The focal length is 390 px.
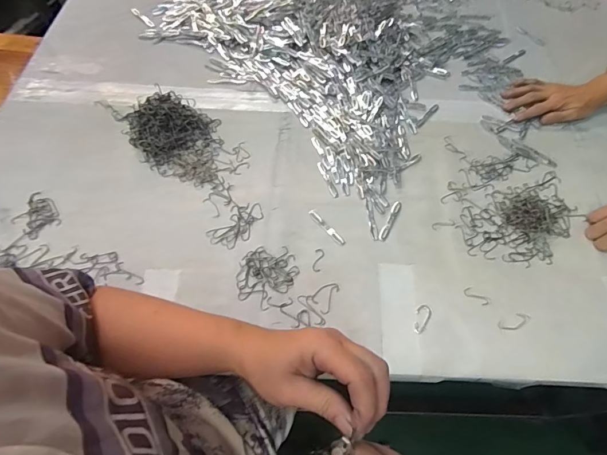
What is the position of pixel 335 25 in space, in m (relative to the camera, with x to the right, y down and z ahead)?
(0.061, -0.376, 0.715)

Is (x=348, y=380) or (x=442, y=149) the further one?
(x=442, y=149)

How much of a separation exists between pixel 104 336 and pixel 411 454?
1146 millimetres

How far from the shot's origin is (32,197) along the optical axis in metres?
0.593

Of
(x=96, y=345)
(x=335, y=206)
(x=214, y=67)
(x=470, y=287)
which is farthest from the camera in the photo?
(x=214, y=67)

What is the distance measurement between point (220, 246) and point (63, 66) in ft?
1.609

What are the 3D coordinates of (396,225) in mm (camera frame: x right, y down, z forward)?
(136, -3, 551)

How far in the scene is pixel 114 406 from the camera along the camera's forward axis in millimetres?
290

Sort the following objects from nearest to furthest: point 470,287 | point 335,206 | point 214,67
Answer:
point 470,287 → point 335,206 → point 214,67

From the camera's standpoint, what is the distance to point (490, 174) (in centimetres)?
59.8

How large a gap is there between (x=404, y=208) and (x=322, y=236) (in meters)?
0.131

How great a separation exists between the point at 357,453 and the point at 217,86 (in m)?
0.637

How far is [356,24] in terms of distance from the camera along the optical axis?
0.716 metres

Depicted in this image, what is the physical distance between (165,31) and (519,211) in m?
0.734

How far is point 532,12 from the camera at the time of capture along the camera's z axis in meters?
0.831

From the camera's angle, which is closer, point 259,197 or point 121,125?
point 259,197

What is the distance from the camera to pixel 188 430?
413 millimetres

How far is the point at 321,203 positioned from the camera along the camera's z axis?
57.7cm

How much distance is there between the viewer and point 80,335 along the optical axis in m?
0.338

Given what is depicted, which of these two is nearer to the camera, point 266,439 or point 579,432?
point 266,439

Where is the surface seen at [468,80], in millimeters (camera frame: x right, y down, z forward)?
(314, -280, 715)

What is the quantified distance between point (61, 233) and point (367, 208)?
43.8cm

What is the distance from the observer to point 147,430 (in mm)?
302
